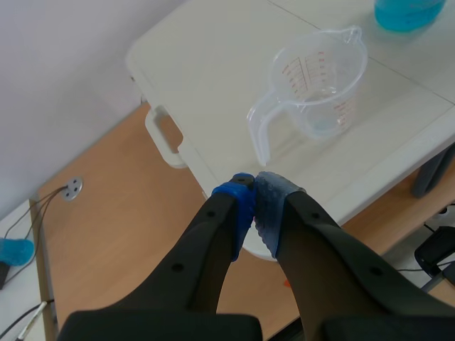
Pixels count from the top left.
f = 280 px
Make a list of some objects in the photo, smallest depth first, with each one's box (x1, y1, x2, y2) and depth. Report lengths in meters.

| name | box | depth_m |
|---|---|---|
| clear plastic measuring cup | [247, 26, 368, 166] | 0.332 |
| white marker | [16, 301, 48, 341] | 0.614 |
| blue cylindrical object | [0, 238, 34, 266] | 0.687 |

